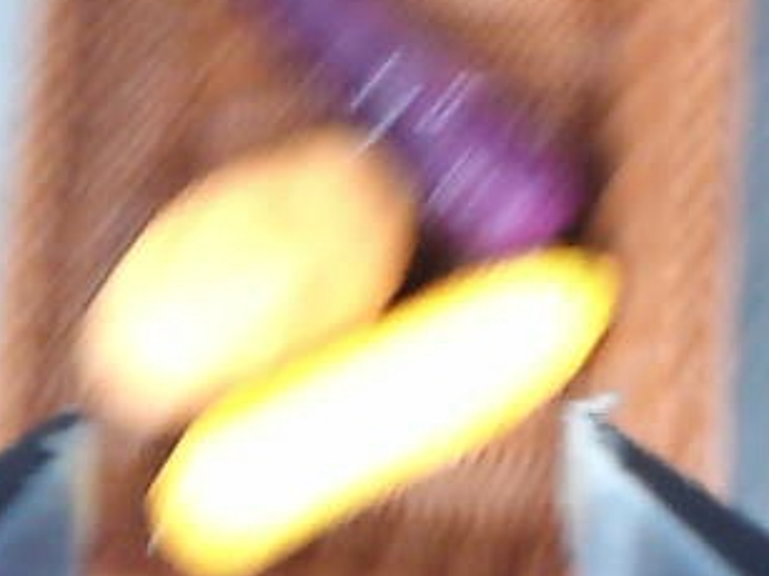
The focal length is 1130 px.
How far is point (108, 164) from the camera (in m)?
0.336
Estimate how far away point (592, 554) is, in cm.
11.9
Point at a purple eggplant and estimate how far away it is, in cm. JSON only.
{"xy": [504, 186], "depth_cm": 29.0}
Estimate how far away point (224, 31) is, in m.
0.366
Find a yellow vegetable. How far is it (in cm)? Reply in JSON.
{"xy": [419, 386], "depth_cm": 28.9}
